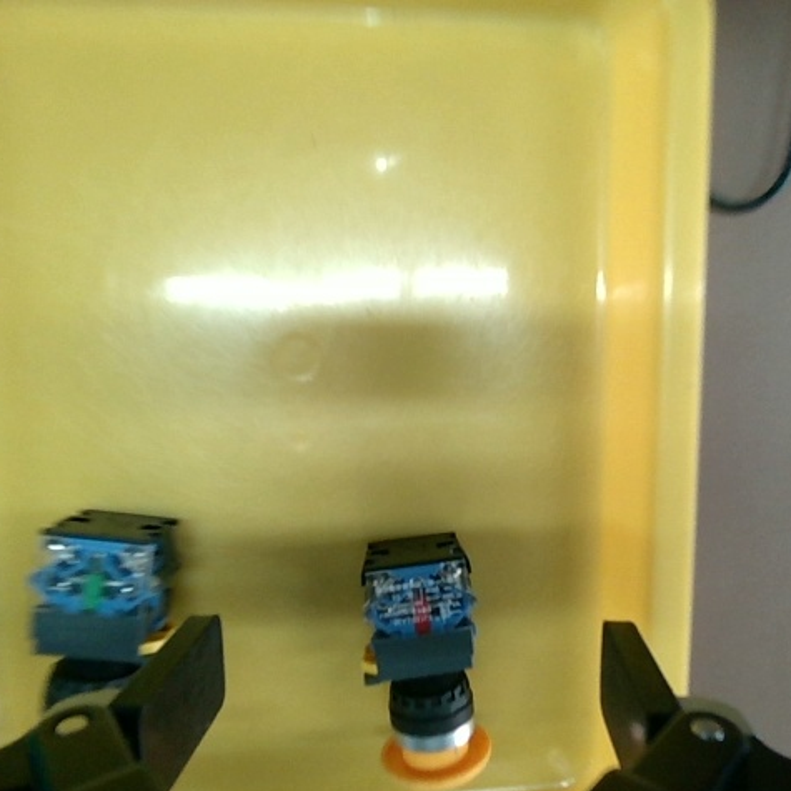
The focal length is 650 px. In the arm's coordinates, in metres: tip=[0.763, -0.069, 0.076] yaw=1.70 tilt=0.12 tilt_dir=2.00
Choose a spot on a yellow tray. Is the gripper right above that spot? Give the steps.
Yellow tray: pixel (422, 202)
Going straight down, the gripper lands at: (409, 576)
Offset right in the image ≈ 0.008 m
Offset up in the image ≈ 0.123 m
Image right, in the arm's axes = (cos(yaw), sin(yaw)) = (cos(1.70), sin(1.70)) = (-0.129, 0.992)
Image up, in the arm's axes = (-sin(yaw), cos(yaw)) = (-0.992, -0.129)
Move = offset right * image right + offset up * image up = 0.008 * (-0.129, 0.992) + 0.123 * (-0.992, -0.129) = (-0.123, -0.008) m
Target = tip + move = (0.763, -0.069) + (-0.123, -0.008) = (0.640, -0.077) m
Length of the move = sqrt((-0.123)^2 + (-0.008)^2) = 0.123 m
Lined up (within 0.02 m)? 0.123 >= 0.02, so no
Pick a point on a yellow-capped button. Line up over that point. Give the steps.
Yellow-capped button: pixel (418, 625)
Going straight down, the gripper lands at: (409, 576)
Offset right in the image ≈ 0.003 m
Offset up in the image ≈ -0.016 m
Image right, in the arm's axes = (cos(yaw), sin(yaw)) = (cos(1.70), sin(1.70)) = (-0.129, 0.992)
Image up, in the arm's axes = (-sin(yaw), cos(yaw)) = (-0.992, -0.129)
Move = offset right * image right + offset up * image up = 0.003 * (-0.129, 0.992) + (-0.016) * (-0.992, -0.129) = (0.015, 0.005) m
Target = tip + move = (0.763, -0.069) + (0.015, 0.005) = (0.778, -0.064) m
Length of the move = sqrt(0.015^2 + 0.005^2) = 0.016 m
Lined up before the move (within 0.02 m)? 0.016 < 0.02, so yes
